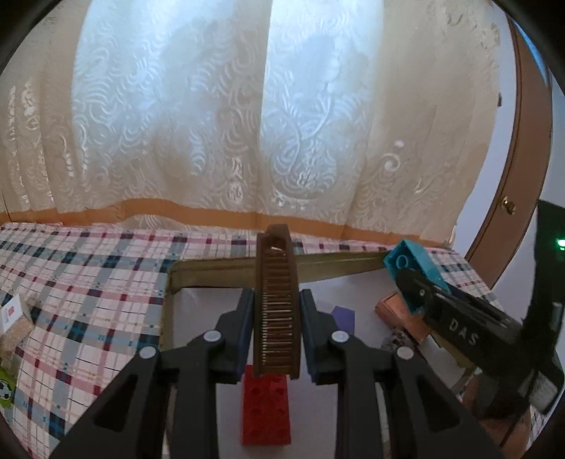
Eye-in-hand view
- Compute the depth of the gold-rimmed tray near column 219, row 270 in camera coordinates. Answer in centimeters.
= 20.4
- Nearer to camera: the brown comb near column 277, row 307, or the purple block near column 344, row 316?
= brown comb
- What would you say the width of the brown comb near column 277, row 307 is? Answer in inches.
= 0.9
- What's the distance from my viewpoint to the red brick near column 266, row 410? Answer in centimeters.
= 11.1
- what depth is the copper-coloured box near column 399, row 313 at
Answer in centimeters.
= 21.1
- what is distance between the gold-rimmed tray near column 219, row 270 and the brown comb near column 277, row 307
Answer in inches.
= 4.5
